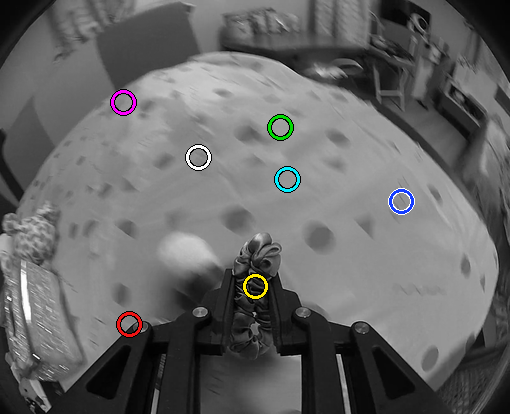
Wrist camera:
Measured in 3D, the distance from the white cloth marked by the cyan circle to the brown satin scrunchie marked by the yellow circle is 17 cm.
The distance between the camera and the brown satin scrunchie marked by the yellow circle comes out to 11 cm.
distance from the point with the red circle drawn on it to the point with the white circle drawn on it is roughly 25 cm
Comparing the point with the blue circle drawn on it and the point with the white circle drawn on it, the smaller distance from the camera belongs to the point with the blue circle drawn on it.
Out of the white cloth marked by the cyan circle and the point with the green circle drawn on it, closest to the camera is the white cloth marked by the cyan circle.
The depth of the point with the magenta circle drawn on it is 38 cm.
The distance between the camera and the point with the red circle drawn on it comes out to 18 cm.
